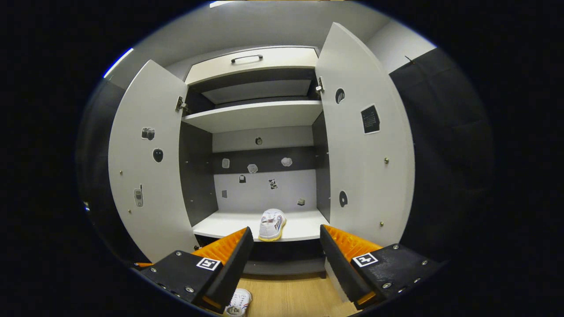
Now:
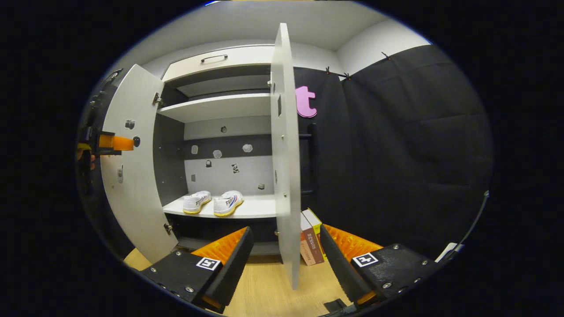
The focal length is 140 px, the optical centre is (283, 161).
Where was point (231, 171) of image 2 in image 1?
[269, 187]
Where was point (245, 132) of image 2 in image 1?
[283, 144]
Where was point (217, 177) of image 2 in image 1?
[252, 193]
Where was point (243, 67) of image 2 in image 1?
[282, 71]
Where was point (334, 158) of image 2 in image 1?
hidden
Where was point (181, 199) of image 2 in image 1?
[211, 217]
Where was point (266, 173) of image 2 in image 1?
[308, 188]
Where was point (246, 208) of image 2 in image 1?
[290, 228]
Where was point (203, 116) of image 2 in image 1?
[235, 126]
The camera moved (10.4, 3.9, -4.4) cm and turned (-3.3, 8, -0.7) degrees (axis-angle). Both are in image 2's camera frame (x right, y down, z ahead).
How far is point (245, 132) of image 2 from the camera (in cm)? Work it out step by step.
In image 1: (283, 144)
Lens distortion: too large to triangulate
Depth by eye ≈ 65.8 cm
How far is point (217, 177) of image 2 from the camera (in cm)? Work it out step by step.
In image 1: (252, 193)
Lens distortion: too large to triangulate
Depth by eye ≈ 64.7 cm
